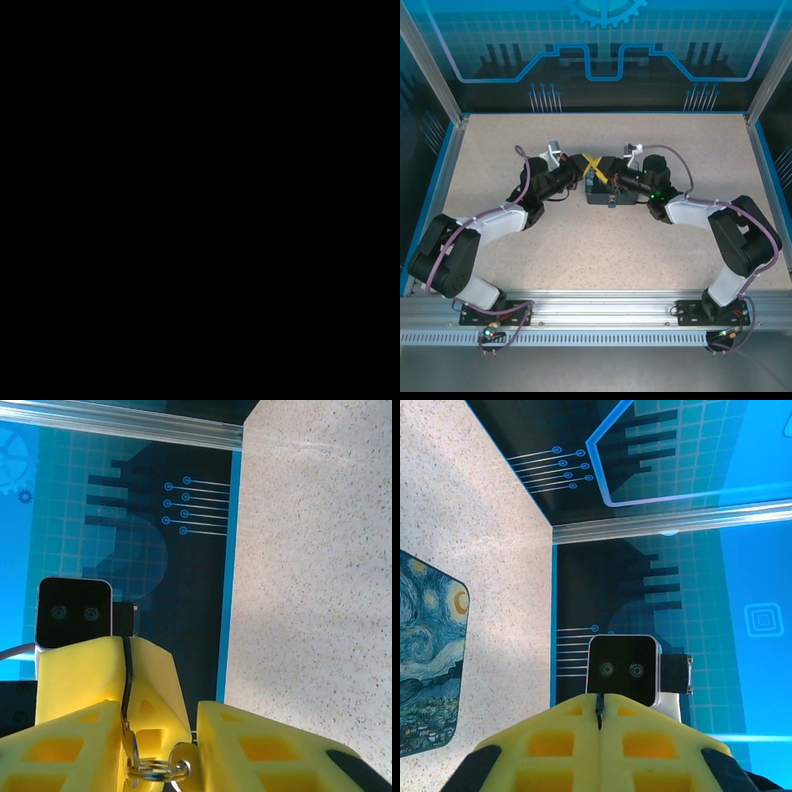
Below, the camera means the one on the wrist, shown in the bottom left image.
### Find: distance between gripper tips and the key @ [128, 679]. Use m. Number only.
0.015

